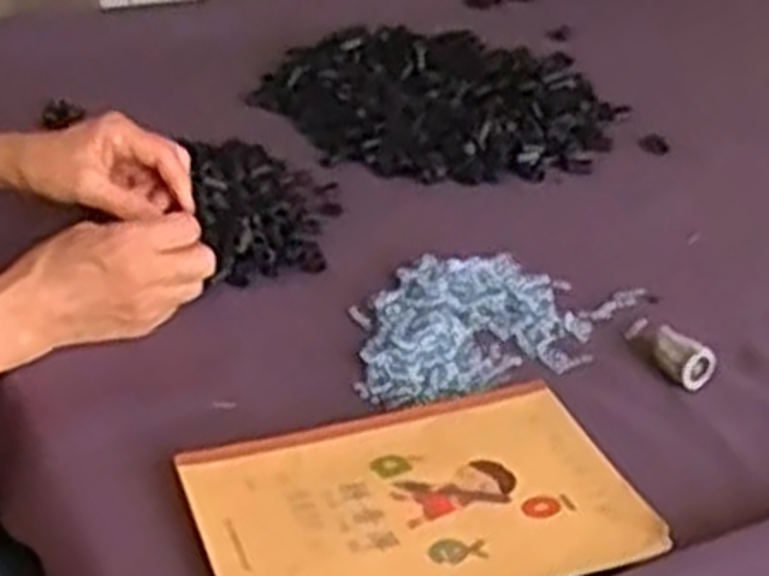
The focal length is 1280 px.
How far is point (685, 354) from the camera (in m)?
0.735
